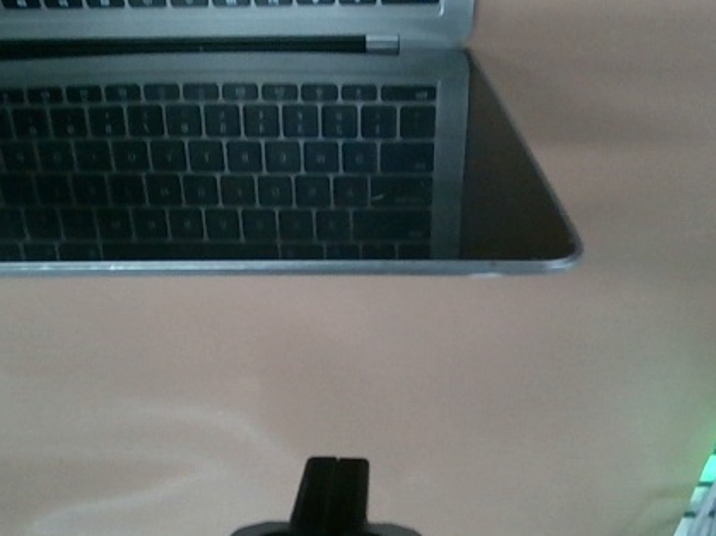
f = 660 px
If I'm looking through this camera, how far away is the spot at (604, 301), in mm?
Maybe 400 millimetres.

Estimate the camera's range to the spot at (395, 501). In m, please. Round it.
It's about 0.51 metres away.

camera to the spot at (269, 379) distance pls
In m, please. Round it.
Close to 0.44 metres.

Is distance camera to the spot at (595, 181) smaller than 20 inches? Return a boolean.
true

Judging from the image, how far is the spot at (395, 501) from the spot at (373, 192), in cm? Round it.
Just about 39 centimetres.

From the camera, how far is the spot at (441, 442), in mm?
474 millimetres or so.

